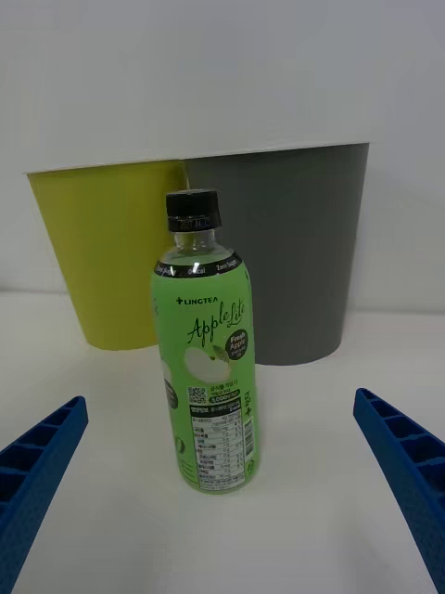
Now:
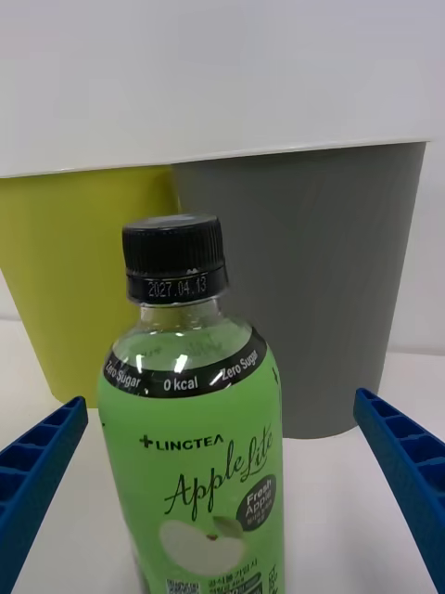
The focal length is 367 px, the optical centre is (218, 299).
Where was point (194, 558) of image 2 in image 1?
[203, 371]
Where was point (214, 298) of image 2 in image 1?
[213, 230]
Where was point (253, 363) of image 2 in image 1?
[233, 265]
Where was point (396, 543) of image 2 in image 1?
[339, 419]
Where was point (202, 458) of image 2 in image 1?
[207, 309]
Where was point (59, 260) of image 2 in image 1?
[100, 232]
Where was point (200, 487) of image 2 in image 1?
[206, 326]
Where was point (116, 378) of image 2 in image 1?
[162, 272]
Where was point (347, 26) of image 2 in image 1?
[319, 50]
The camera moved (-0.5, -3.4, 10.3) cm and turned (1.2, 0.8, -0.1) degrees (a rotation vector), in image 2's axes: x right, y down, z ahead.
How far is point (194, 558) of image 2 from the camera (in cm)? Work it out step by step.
In image 1: (203, 371)
Lens distortion: small
With the camera's turn undone = (203, 371) rotated by (-1.2, -0.8, 0.1) degrees = (198, 379)
Parallax in y = 379 - 558 = -179 px
Pixels from centre = 379 - 299 = 80 px
Depth = (focal length × move down - pixels from centre × move ahead) / parallax = (367 × (-3.4) - 80 × 10.3) / (-179) = (-1247.8 - 824) / (-179) = -2071.8 / (-179) = 11.6 cm
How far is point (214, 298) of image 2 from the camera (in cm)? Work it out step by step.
In image 1: (213, 230)
Lens distortion: small
With the camera's turn undone = (213, 230) rotated by (-1.2, -0.8, 0.1) degrees = (208, 238)
Parallax in y = 238 - 298 = -60 px
Pixels from centre = 238 - 299 = -61 px
Depth = (focal length × move down - pixels from centre × move ahead) / parallax = (367 × (-3.4) - (-61) × 10.3) / (-60) = (-1247.8 - (-628.3)) / (-60) = -619.5 / (-60) = 10.3 cm
